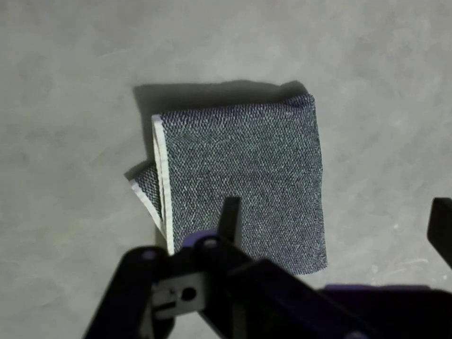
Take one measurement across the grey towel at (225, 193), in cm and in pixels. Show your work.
Real size: about 21.3 cm
Edges: (145, 204), (321, 182)
Size in pixels = sqrt((321 - 145)^2 + (204 - 182)^2) = 177 px
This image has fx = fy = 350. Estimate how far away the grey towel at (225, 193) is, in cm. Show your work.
Depth = focal length * real size / size in pixels = 350 * 21.3 / 177 = 42.1 cm
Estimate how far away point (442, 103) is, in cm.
50.4
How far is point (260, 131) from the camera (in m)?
0.39
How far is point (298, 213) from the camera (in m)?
0.45
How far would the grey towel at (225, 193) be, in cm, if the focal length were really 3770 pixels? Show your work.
Depth = focal length * real size / size in pixels = 3770 * 21.3 / 177 = 453.7 cm
